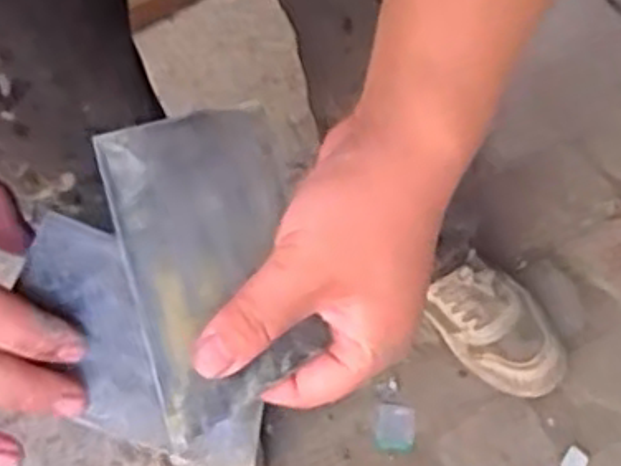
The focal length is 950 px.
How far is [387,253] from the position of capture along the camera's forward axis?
375mm

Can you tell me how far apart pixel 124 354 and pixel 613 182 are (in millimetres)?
906

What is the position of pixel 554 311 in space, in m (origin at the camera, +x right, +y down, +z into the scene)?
(0.282, 0.091, 1.082)

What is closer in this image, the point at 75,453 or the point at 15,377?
the point at 15,377

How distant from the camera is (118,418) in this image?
15.84 inches

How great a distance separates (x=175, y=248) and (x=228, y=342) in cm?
5.0

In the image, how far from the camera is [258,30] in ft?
4.333

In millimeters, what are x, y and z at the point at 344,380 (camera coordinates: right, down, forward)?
(14, 61, 394)

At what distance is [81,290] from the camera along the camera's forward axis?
40.1cm

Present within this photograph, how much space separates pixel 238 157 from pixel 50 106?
0.941 feet

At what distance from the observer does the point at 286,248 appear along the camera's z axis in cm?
37.3

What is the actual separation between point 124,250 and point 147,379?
0.180 feet

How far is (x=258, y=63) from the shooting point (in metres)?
1.307

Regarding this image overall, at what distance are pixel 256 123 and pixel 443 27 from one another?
96 millimetres

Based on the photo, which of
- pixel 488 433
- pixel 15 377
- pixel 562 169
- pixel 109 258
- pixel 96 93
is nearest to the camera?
pixel 15 377

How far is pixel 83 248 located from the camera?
15.79 inches

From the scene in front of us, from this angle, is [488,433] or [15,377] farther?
[488,433]

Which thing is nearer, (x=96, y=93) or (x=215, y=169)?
(x=215, y=169)

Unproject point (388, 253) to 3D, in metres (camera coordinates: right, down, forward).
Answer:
(0.031, 0.008, 0.375)

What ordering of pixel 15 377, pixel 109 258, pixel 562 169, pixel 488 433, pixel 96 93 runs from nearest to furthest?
pixel 15 377 < pixel 109 258 < pixel 96 93 < pixel 488 433 < pixel 562 169

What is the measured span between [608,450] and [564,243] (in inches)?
10.12

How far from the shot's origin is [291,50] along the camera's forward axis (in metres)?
1.305

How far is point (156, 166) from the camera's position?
411mm
